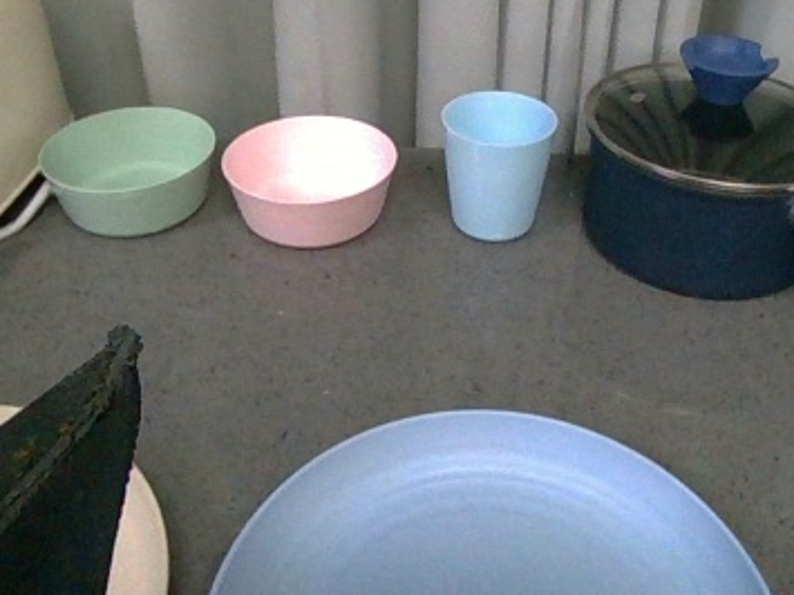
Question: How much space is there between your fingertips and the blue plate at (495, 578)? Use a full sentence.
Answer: From the fingertips, the distance to the blue plate at (495, 578) comes to 0.317 metres.

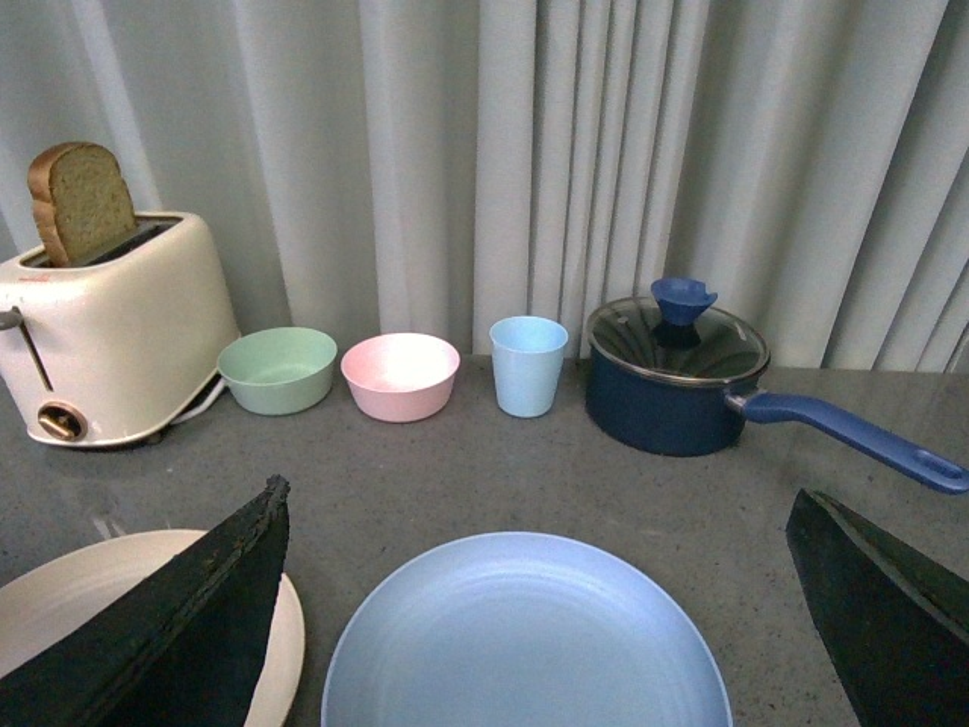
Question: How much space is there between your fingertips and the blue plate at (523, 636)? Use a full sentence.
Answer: From the fingertips, the distance to the blue plate at (523, 636) comes to 0.321 metres.

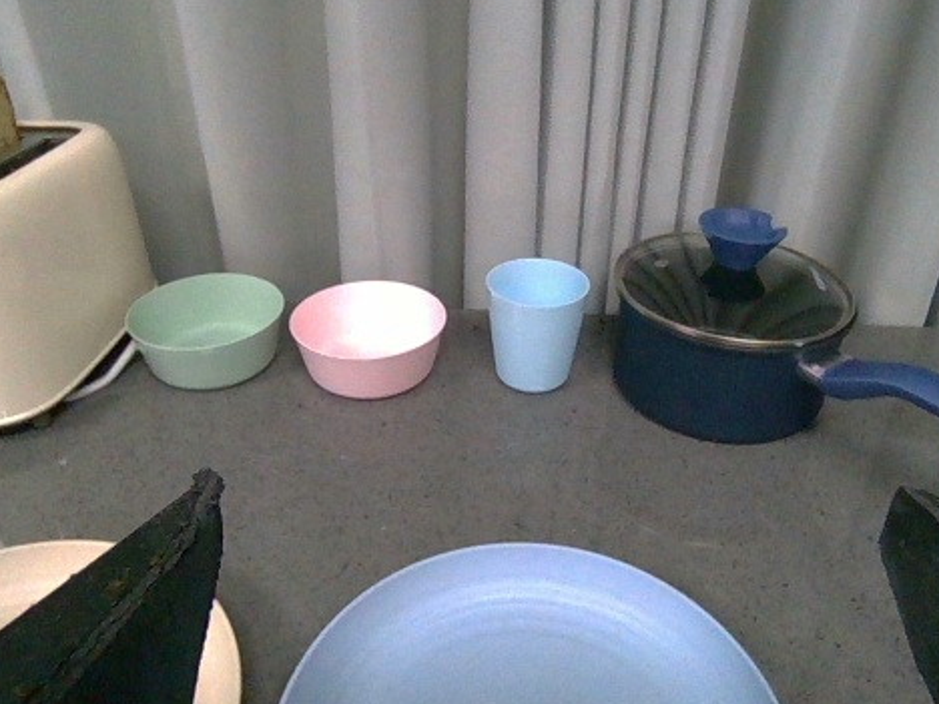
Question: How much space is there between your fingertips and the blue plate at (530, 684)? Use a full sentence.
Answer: From the fingertips, the distance to the blue plate at (530, 684) comes to 0.320 metres.

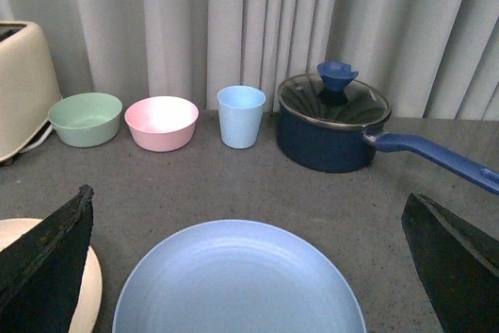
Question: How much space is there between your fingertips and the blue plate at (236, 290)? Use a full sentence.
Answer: From the fingertips, the distance to the blue plate comes to 0.318 metres.

